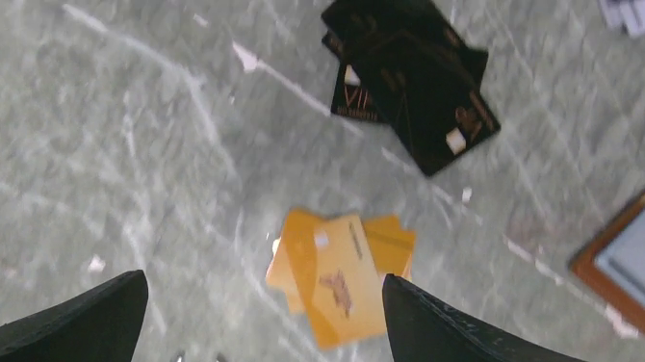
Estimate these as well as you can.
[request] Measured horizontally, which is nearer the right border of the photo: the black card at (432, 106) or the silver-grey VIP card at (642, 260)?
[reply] the silver-grey VIP card
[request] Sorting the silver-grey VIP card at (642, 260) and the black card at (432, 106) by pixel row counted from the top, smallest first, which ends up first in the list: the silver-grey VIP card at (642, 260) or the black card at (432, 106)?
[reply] the black card
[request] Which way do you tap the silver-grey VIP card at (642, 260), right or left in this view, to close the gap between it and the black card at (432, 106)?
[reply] left
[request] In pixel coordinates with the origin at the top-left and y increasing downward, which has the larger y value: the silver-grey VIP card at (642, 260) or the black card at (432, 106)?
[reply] the silver-grey VIP card
